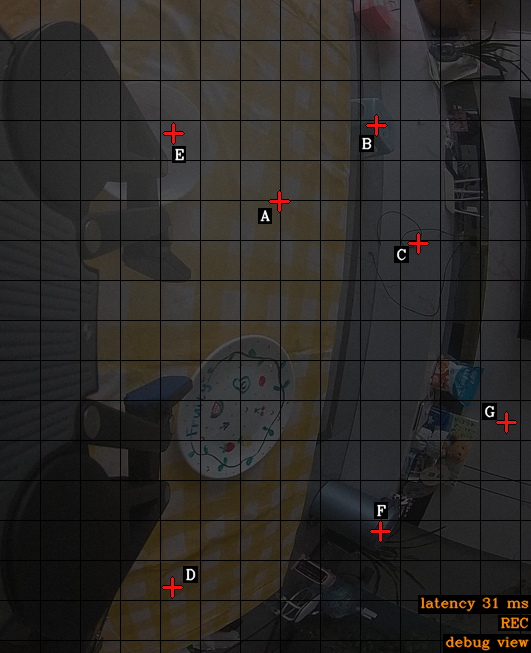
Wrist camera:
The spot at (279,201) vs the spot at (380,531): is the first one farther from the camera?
nope
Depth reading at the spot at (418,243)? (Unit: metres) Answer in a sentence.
The spot at (418,243) is at a depth of 1.184 m.
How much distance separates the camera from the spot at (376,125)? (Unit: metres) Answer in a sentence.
The spot at (376,125) is at a depth of 0.903 m.
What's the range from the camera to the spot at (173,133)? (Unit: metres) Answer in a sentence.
From the viewpoint of this photo, the spot at (173,133) is 0.194 m away.
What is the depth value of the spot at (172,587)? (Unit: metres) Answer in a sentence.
In camera coordinates, the spot at (172,587) has a depth of 0.270 m.
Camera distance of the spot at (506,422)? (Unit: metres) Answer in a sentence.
The spot at (506,422) lies at roughly 1.111 m from the camera.
